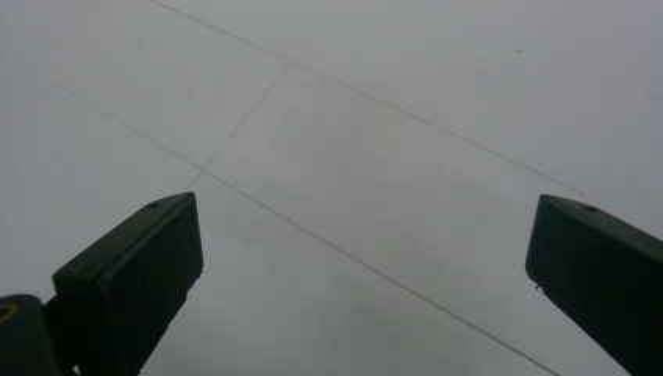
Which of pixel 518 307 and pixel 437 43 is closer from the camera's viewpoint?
pixel 518 307

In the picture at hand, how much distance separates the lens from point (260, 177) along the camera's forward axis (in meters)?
0.19

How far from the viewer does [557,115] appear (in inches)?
8.06

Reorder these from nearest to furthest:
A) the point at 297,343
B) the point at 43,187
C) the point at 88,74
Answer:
the point at 297,343 → the point at 43,187 → the point at 88,74

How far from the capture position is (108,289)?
0.06 m

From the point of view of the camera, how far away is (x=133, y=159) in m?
0.20

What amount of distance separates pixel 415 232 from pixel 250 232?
0.282ft

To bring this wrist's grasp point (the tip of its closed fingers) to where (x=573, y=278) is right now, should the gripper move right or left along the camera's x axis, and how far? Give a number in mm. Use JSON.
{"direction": "right", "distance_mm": 49}

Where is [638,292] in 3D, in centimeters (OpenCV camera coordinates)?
(6.0, 2.0, 6.6)

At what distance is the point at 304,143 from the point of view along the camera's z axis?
200 millimetres

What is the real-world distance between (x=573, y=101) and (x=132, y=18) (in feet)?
1.00

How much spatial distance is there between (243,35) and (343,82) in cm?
8.2

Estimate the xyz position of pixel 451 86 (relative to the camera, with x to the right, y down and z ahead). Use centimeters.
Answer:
(7.6, -6.4, 21.5)

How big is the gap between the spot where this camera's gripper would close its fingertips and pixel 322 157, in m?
0.09

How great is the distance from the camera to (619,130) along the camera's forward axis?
19.9 cm

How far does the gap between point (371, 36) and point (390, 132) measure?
3.08 inches

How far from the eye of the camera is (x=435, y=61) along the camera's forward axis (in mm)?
223

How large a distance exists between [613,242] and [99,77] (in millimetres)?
275

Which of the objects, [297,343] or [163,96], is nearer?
[297,343]

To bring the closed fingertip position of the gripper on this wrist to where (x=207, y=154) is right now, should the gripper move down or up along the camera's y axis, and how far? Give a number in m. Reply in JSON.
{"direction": "up", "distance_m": 0.026}

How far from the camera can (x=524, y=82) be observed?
21.5cm

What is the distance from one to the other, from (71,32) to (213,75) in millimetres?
117

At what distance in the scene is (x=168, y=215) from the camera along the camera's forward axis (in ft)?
0.25

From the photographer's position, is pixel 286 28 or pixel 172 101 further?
pixel 286 28

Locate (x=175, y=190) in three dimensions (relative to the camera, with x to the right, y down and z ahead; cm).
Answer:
(-8.7, 0.2, 19.0)

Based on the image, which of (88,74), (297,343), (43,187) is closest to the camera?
(297,343)

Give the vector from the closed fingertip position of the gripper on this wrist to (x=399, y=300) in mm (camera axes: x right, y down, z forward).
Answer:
(24, 48, 51)
